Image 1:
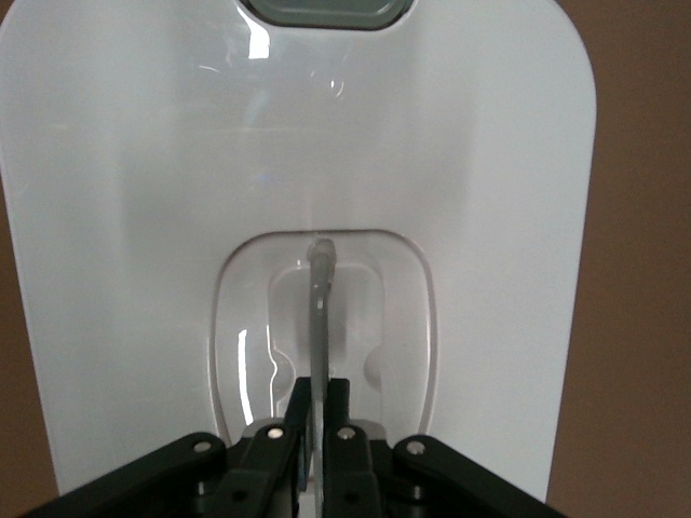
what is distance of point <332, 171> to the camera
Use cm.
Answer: 21cm
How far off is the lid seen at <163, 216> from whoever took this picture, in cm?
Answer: 20cm
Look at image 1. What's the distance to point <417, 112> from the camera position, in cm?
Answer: 21cm
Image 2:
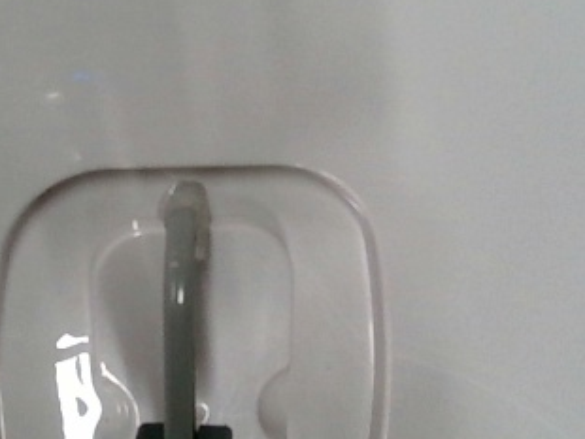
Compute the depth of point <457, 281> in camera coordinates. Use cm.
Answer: 22cm
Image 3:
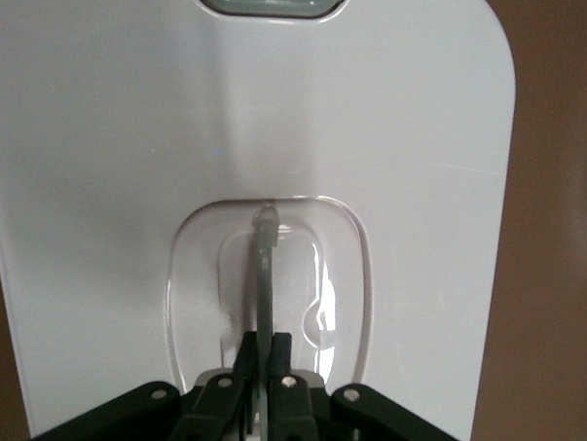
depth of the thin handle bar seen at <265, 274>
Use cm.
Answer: 17cm
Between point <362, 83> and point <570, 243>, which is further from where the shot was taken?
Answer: point <570, 243>
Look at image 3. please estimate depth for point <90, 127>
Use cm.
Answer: 18cm
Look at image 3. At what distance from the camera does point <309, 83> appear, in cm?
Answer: 19cm
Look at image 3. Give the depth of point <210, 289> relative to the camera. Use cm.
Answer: 20cm
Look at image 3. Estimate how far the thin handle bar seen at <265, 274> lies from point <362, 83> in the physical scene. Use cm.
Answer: 11cm
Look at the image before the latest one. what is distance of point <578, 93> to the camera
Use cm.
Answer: 21cm
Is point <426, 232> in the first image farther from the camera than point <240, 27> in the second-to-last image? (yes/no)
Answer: yes
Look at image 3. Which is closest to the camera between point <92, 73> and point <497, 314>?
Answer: point <92, 73>
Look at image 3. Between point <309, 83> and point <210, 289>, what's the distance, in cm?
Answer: 12cm
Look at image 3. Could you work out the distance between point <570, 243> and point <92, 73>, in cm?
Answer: 49cm
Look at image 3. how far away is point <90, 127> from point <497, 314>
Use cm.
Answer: 45cm
